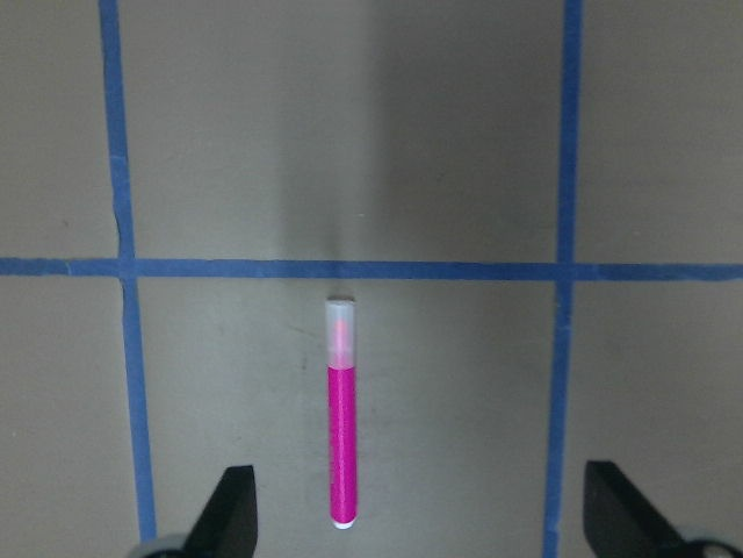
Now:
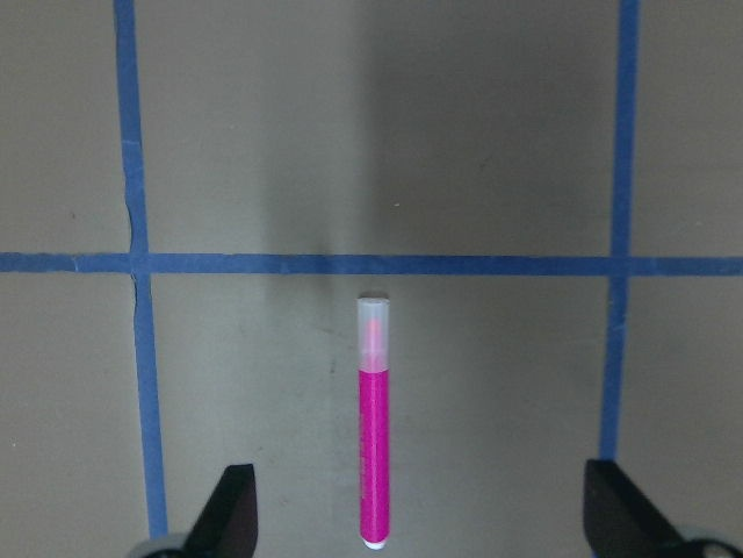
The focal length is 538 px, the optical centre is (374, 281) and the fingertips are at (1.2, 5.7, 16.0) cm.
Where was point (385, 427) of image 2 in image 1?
[351, 419]
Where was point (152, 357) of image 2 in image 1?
[139, 354]
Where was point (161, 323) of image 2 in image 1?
[147, 323]
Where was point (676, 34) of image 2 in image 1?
[613, 61]
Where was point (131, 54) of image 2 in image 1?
[118, 76]
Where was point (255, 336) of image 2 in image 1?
[234, 335]
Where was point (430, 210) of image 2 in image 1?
[391, 221]
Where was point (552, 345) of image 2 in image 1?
[504, 344]
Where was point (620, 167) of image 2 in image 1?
[565, 182]
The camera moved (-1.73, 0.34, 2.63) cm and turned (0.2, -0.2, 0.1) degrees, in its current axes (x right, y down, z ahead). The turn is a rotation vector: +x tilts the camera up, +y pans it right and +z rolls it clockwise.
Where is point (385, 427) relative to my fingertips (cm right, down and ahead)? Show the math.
In image 1: (351, 419)
Lens distortion: small
With the camera's turn undone = (351, 419) rotated by (-0.2, 0.2, -0.1) degrees = (353, 421)
Disparity in x = 353 - 385 = -32 px
Pixels from centre = 353 - 374 = -21 px
Depth = (focal length * move right - pixels from centre * move ahead) / disparity = (538 * (-1.73) - (-21) * 2.63) / (-32) = (-930.74 - (-55.23)) / (-32) = -875.51 / (-32) = 27.4 cm
Right of the camera = (x - centre x) * depth / focal length = (385 - 374) * 27.4 / 538 = 0.6 cm
Down from the camera = (y - centre y) * depth / focal length = (427 - 281) * 27.4 / 538 = 7.4 cm
From the fingertips = (right, down, depth) - fingertips = (0.6, 7.4, 27.4) - (1.2, 5.7, 16.0) = (-0.6, 1.7, 11.4) cm
Between the fingers? no
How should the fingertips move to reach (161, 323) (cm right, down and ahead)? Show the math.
In image 1: (147, 323)
Lens distortion: small
With the camera's turn undone = (147, 323) rotated by (-0.2, 0.2, -0.1) degrees = (149, 325)
Disparity in x = 149 - 161 = -12 px
Pixels from centre = 149 - 374 = -225 px
Depth = (focal length * move right - pixels from centre * move ahead) / disparity = (538 * (-1.73) - (-225) * 2.63) / (-12) = (-930.74 - (-591.75)) / (-12) = -338.99 / (-12) = 28.2 cm
Right of the camera = (x - centre x) * depth / focal length = (161 - 374) * 28.2 / 538 = -11.2 cm
Down from the camera = (y - centre y) * depth / focal length = (323 - 281) * 28.2 / 538 = 2.2 cm
From the fingertips = (right, down, depth) - fingertips = (-11.2, 2.2, 28.2) - (1.2, 5.7, 16.0) = (-12.4, -3.5, 12.2) cm
Between the fingers? no
